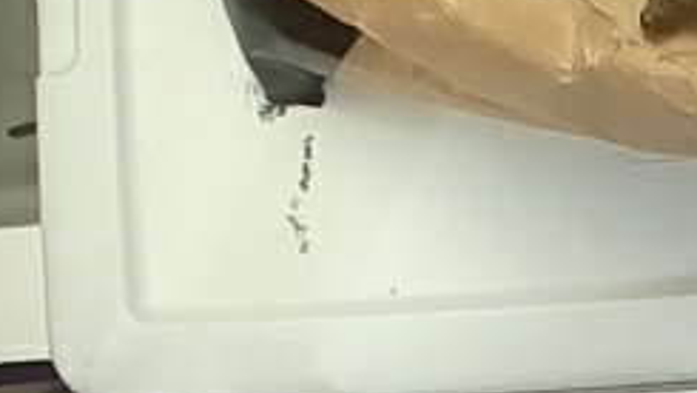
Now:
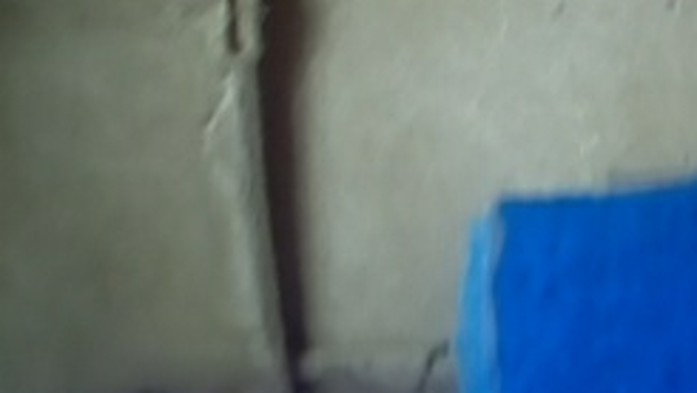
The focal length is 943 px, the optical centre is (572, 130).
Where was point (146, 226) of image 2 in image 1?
out of view
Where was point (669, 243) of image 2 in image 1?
out of view
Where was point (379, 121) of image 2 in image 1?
out of view
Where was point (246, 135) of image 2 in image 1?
out of view
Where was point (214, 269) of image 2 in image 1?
out of view
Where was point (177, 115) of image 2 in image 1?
out of view
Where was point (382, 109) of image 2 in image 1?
out of view
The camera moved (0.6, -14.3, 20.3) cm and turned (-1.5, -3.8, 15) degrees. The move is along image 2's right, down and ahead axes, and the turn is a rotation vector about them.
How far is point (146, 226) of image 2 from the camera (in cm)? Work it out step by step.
Same point in image 1: out of view, so can't triangulate
Estimated depth: about 8.9 cm
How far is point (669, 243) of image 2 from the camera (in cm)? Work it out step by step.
Same point in image 1: out of view, so can't triangulate
Estimated depth: about 6.3 cm
